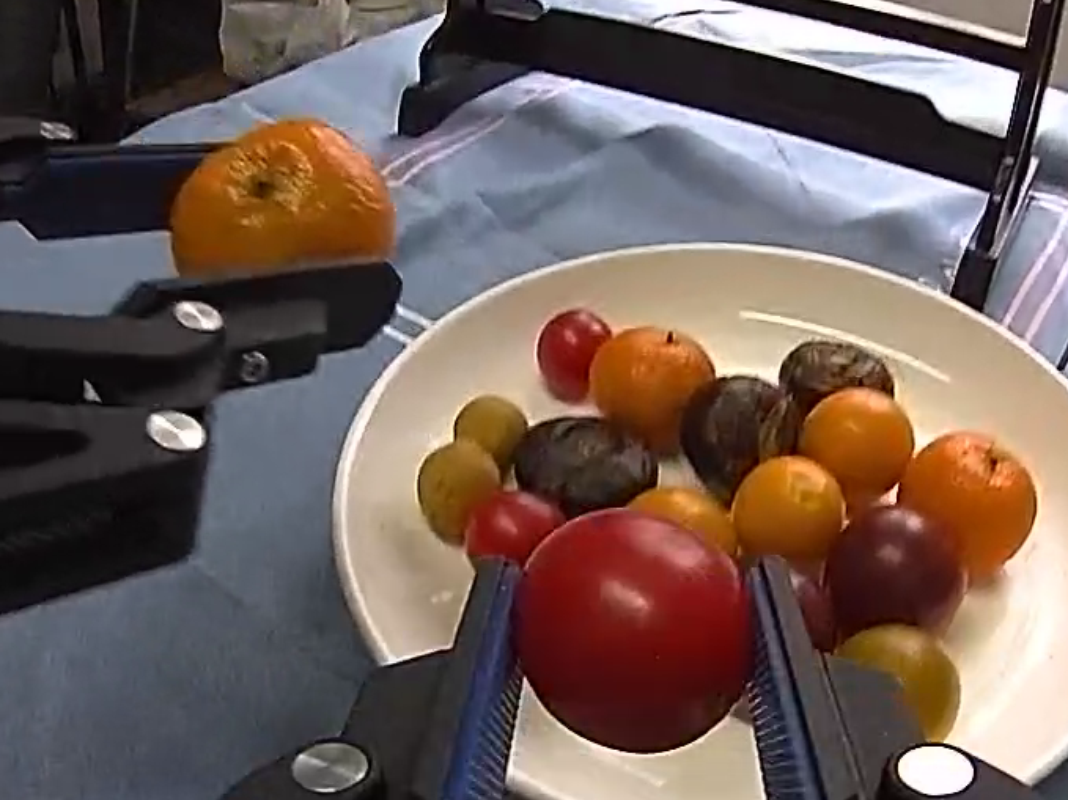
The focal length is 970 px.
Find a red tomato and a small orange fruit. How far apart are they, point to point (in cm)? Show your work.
Red tomato: at (633, 623), depth ~ 10.5 cm
Small orange fruit: at (642, 374), depth ~ 32.0 cm
Difference in the image plane ~ 2.1 cm
Depth difference = 32.0 - 10.5 = 21.5 cm
Distance = sqrt(difference in the image plane**2 + depth difference**2) = sqrt(2.1**2 + 21.5**2) = 21.6 cm
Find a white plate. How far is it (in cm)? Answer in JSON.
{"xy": [1043, 637], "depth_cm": 26.6}
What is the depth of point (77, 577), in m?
0.097
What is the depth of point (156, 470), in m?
0.101
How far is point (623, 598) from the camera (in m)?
0.106
